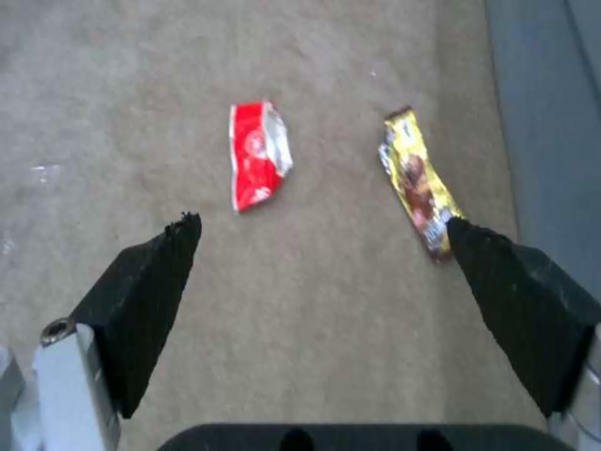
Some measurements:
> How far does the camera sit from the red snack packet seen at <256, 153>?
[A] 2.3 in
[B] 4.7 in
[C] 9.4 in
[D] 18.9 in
[D] 18.9 in
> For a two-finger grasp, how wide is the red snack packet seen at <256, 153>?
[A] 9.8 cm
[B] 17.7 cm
[A] 9.8 cm
